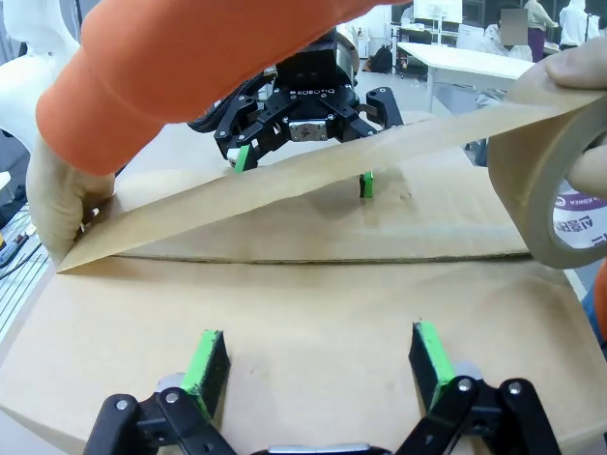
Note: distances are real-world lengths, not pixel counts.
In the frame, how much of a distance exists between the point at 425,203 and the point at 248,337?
0.165 meters

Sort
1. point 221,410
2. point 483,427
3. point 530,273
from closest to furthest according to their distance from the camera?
1. point 483,427
2. point 221,410
3. point 530,273

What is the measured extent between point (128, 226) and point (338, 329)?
0.151 metres

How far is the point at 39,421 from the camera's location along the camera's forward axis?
119 millimetres

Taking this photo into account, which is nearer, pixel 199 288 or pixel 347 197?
pixel 199 288

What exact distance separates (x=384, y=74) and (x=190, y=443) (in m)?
4.634

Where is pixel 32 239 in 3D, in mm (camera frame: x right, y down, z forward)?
(-597, 21, 607)

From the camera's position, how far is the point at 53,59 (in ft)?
1.591

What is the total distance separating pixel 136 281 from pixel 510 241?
0.246 meters

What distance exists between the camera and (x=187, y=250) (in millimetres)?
220

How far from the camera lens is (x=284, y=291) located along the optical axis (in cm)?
19.1

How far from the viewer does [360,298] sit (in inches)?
7.13

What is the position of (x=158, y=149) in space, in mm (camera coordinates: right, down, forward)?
(-277, -150, 617)

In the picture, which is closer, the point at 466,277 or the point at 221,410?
the point at 221,410

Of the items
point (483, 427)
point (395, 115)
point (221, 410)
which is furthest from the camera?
point (395, 115)

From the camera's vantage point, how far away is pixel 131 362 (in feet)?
0.469

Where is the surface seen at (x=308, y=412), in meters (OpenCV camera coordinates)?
(0.002, 0.073, 0.124)

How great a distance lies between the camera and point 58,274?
21.0 cm

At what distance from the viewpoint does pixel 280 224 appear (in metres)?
0.237

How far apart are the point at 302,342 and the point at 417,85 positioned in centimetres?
419.3

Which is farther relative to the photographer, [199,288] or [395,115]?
[395,115]

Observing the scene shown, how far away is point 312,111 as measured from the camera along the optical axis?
0.905 feet

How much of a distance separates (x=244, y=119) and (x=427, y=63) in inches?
45.82
